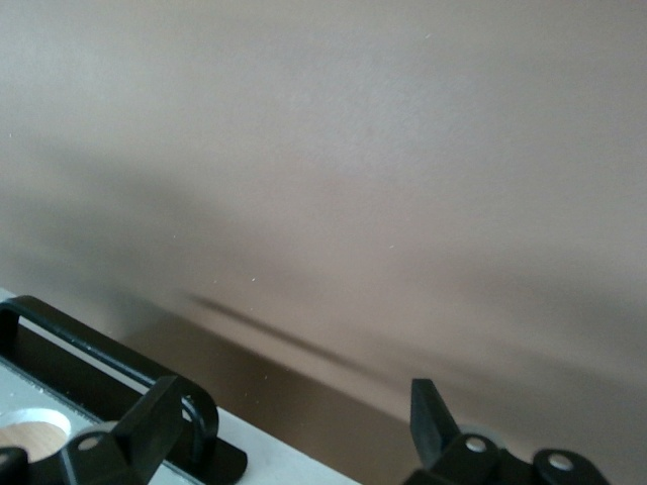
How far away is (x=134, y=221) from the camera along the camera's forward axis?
39.0 cm

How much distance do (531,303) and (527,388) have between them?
0.062m

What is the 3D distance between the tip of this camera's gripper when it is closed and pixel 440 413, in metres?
0.064

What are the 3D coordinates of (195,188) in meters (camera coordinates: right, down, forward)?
(-0.119, -0.051, 0.357)

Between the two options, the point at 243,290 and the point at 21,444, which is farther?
the point at 243,290

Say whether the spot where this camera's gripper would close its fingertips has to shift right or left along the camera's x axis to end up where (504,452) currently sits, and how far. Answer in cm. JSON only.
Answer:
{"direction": "right", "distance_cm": 5.9}

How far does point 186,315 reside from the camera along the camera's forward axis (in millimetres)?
380

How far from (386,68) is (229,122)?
13.9cm

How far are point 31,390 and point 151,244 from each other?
0.606ft

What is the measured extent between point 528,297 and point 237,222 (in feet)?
0.777

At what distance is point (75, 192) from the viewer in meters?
0.417

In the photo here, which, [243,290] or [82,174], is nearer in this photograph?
[243,290]

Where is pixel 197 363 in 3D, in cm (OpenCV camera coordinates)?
(-12.6, 11.7, 38.2)

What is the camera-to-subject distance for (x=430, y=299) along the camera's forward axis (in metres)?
0.291

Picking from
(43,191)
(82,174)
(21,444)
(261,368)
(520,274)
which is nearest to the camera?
(21,444)

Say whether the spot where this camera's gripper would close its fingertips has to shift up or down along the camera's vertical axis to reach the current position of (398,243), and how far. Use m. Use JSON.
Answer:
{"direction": "up", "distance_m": 0.061}

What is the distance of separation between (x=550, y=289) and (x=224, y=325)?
270 millimetres

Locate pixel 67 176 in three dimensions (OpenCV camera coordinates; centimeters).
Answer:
(-27.9, -7.3, 41.8)

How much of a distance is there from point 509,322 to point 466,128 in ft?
0.454

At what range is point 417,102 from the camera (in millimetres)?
277

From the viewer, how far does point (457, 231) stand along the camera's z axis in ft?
0.914

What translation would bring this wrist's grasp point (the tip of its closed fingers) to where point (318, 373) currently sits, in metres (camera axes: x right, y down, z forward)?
(0.005, 0.051, 0.170)

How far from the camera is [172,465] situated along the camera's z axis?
0.186m

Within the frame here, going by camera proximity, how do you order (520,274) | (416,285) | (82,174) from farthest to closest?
1. (82,174)
2. (416,285)
3. (520,274)

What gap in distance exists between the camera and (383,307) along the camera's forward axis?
12.03 inches

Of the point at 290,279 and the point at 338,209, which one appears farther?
the point at 290,279

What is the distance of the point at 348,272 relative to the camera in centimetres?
31.2
